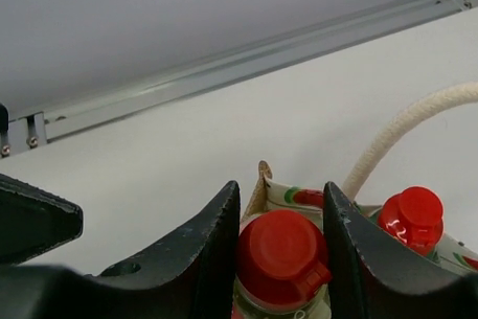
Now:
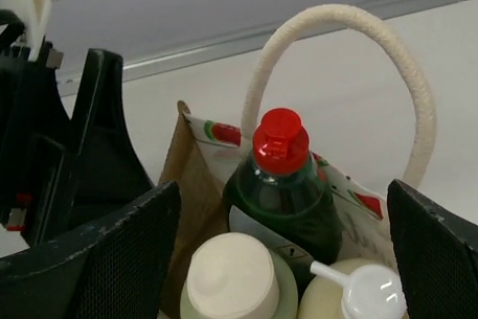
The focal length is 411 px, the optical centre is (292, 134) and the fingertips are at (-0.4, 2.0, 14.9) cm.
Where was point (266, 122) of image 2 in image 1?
[401, 207]
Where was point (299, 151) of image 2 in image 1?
[437, 236]
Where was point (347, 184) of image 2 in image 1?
[457, 248]
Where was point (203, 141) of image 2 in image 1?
[277, 204]
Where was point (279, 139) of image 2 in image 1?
[424, 227]
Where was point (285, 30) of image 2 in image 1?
[409, 116]
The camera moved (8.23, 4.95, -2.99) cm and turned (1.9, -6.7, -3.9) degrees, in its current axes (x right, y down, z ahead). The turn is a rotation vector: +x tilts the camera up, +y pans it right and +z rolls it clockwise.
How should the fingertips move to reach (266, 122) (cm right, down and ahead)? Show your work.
In image 1: (401, 207)
Lens distortion: small
Without the rotation = (401, 207) rotated by (-1.9, 6.7, 3.9) degrees = (449, 234)
Disparity in x = 449 - 266 = 183 px
Pixels from centre = 449 - 292 = 157 px
Depth = (focal length · move right - pixels from centre · move ahead) / disparity = (411 · 8.23 - 157 · (-2.99)) / 183 = (3382.53 - (-469.43)) / 183 = 3851.96 / 183 = 21.0 cm
Right of the camera = (x - centre x) · depth / focal length = (266 - 292) · 21.0 / 411 = -1.3 cm
Down from the camera = (y - centre y) · depth / focal length = (122 - 134) · 21.0 / 411 = -0.6 cm
Offset = (right, down, depth) - fingertips = (-1.3, -0.6, 21.0) - (-0.4, 2.0, 14.9) = (-0.9, -2.6, 6.1) cm
Between the fingers? no
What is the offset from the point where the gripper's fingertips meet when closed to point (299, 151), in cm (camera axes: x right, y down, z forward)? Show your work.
In image 1: (437, 236)
Lens distortion: small
Without the rotation = (437, 236) rotated by (-1.9, 6.7, 3.9) degrees = (487, 268)
Disparity in x = 487 - 299 = 188 px
Pixels from centre = 487 - 292 = 195 px
Depth = (focal length · move right - pixels from centre · move ahead) / disparity = (411 · 8.23 - 195 · (-2.99)) / 188 = (3382.53 - (-583.05)) / 188 = 3965.58 / 188 = 21.1 cm
Right of the camera = (x - centre x) · depth / focal length = (299 - 292) · 21.1 / 411 = 0.4 cm
Down from the camera = (y - centre y) · depth / focal length = (151 - 134) · 21.1 / 411 = 0.9 cm
Offset = (right, down, depth) - fingertips = (0.4, 0.9, 21.1) - (-0.4, 2.0, 14.9) = (0.8, -1.1, 6.2) cm
Between the fingers? no
